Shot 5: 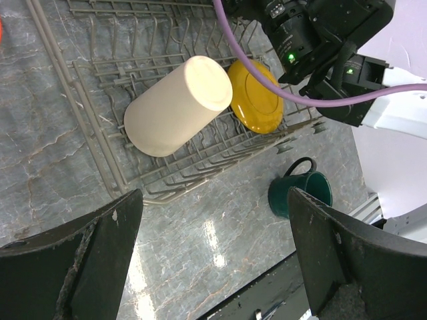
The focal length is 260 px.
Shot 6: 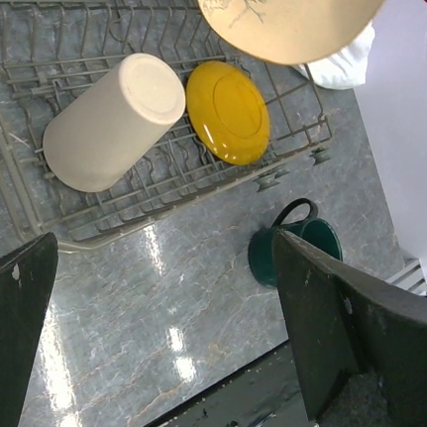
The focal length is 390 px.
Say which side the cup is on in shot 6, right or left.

Right

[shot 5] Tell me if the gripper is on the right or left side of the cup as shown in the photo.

Left

